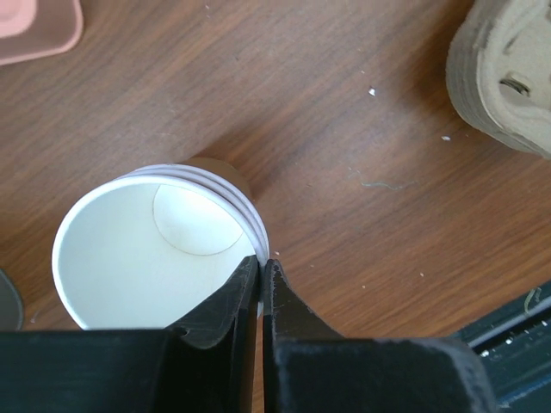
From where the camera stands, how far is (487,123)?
17.9 cm

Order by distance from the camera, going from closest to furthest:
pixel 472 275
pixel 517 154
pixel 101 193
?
1. pixel 101 193
2. pixel 517 154
3. pixel 472 275

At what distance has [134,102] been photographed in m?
0.226

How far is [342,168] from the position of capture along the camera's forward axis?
0.808 feet

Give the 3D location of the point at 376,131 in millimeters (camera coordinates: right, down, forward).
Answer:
(68, -56, 238)

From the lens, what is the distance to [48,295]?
271 mm

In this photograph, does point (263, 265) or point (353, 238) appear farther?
point (353, 238)

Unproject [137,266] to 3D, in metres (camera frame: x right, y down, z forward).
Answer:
(-0.075, 0.030, 0.174)

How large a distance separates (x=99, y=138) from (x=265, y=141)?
0.116 meters

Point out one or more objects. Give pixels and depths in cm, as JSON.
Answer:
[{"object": "takeout coffee cup", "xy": [146, 249], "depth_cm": 18.1}]

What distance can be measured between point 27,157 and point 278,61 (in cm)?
18.8

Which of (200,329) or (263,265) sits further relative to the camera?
(263,265)

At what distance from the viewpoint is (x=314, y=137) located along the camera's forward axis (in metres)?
0.238

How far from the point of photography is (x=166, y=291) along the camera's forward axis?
177mm

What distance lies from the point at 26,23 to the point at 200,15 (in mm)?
94

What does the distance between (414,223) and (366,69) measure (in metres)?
0.121

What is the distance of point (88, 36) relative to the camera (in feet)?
0.696

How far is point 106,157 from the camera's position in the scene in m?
0.237
